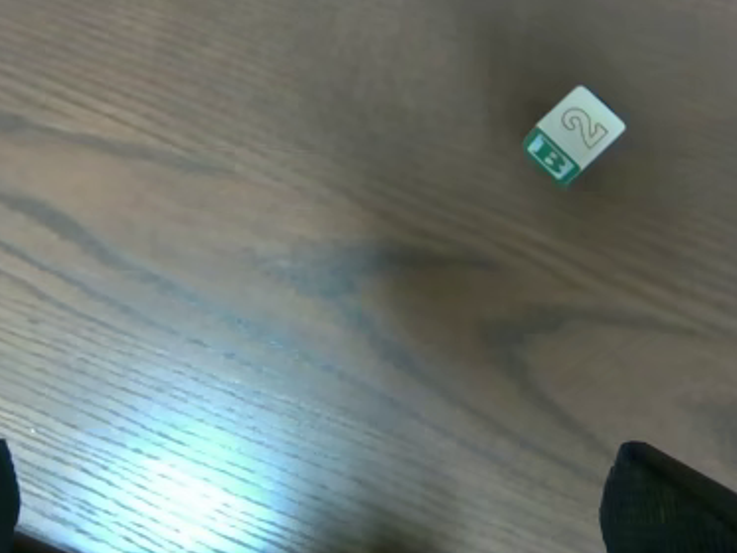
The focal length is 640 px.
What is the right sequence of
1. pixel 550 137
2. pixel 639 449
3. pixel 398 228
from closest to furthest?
pixel 639 449, pixel 550 137, pixel 398 228

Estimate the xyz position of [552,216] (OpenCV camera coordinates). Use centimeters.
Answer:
(9.0, -3.0, 32.9)

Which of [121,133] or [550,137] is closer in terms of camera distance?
[550,137]

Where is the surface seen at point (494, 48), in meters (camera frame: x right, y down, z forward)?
(0.066, -0.120, 0.340)

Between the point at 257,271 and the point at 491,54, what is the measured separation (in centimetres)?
16.7

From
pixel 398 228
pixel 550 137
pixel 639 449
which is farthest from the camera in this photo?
pixel 398 228

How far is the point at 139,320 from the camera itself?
12.35 inches

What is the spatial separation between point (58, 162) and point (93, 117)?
0.101 ft

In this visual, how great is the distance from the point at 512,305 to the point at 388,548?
0.423 feet

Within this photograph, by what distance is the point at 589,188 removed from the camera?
33.2cm

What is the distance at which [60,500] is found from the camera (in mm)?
301

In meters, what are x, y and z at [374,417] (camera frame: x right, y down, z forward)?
(0.002, 0.067, 0.313)

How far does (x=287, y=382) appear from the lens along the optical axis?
0.313 meters

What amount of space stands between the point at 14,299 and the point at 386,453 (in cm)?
20.2

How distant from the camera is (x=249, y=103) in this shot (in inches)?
13.02

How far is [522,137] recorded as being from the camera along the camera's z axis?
33.4 centimetres

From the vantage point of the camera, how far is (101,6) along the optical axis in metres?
0.335

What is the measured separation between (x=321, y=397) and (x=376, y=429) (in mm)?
30

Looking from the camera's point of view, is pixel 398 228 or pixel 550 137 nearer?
pixel 550 137

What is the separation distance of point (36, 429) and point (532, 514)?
24.1 centimetres

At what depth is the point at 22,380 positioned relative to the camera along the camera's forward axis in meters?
0.307

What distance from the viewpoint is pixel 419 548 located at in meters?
0.306
